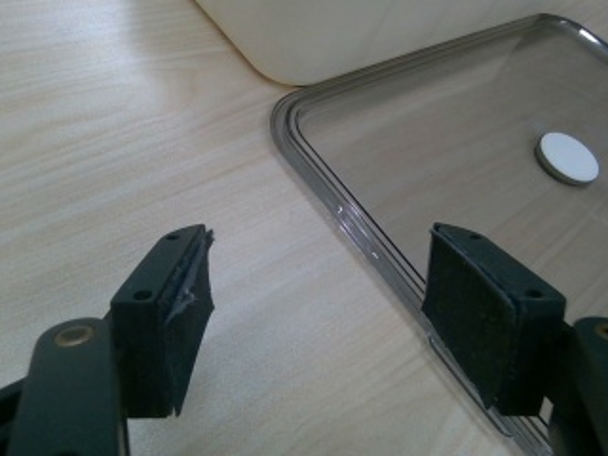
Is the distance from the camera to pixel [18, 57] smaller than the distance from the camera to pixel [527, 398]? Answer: no
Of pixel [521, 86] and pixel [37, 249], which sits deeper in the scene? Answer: Ranking pixel [521, 86] and pixel [37, 249] by depth, the farther comes out as pixel [521, 86].
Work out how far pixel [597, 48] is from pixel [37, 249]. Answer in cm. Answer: The estimated distance from pixel [37, 249] to pixel [597, 48] is 41.9 centimetres.
